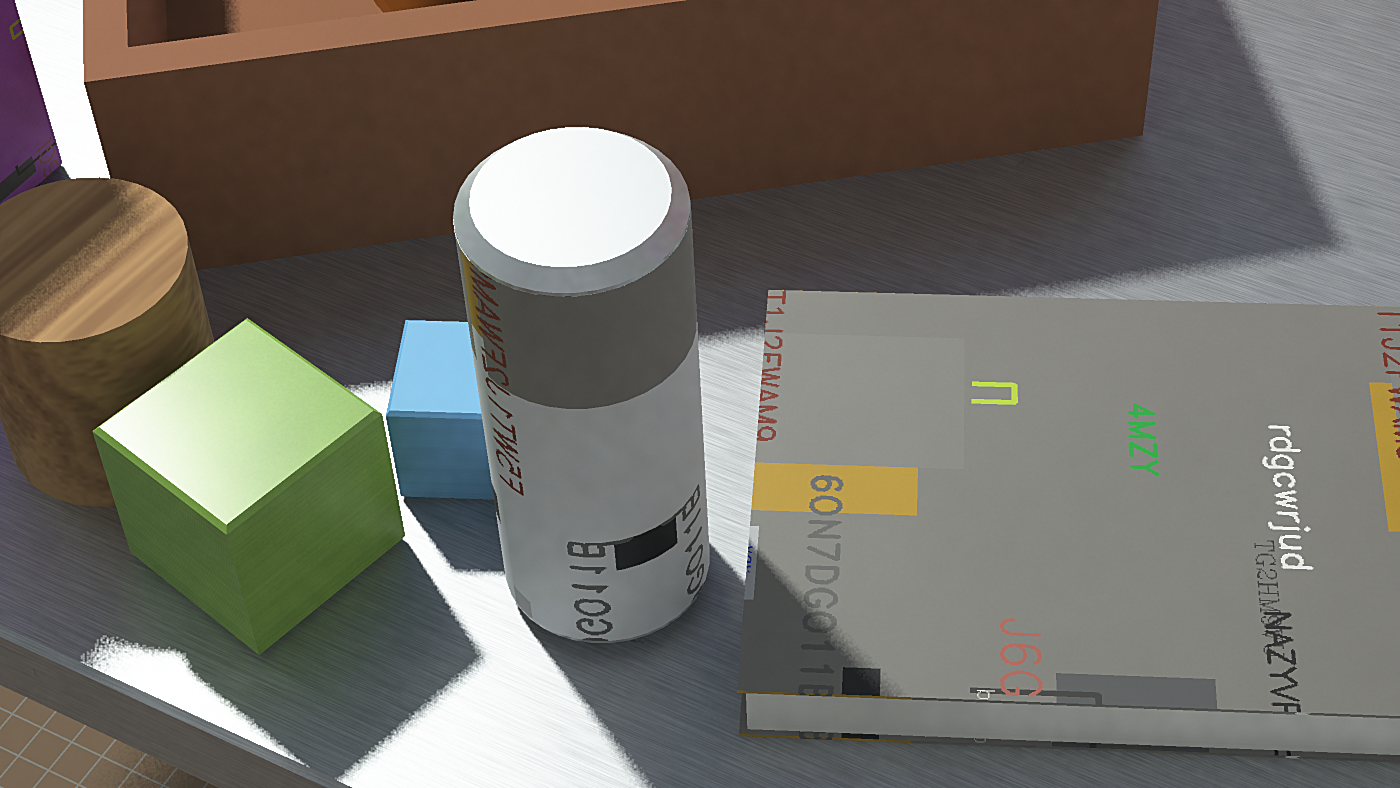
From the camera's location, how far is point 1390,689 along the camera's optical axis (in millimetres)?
622

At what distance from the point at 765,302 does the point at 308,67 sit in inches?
5.65

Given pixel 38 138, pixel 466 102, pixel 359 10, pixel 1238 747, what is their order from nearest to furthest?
pixel 1238 747
pixel 466 102
pixel 38 138
pixel 359 10

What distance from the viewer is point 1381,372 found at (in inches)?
27.17

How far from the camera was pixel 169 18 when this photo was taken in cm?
83.2

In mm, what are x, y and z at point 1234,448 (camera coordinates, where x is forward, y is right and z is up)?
(674, 138, -14)

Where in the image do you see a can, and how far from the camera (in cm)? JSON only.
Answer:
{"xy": [588, 378], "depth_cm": 58.5}

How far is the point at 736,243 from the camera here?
0.759 metres

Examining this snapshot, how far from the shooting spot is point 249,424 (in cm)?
64.9

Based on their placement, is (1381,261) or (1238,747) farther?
(1381,261)

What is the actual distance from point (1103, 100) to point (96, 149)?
30.4 centimetres

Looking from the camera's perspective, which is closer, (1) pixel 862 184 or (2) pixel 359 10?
(1) pixel 862 184

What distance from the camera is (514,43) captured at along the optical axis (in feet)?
2.354

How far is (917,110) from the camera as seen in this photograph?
0.761 meters

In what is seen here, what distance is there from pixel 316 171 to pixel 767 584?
189mm

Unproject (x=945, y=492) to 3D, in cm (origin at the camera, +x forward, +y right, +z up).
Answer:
(66.8, 6.3, -2.5)

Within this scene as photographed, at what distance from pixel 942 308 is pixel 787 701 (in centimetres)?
13.3

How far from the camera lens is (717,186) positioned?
0.770 m
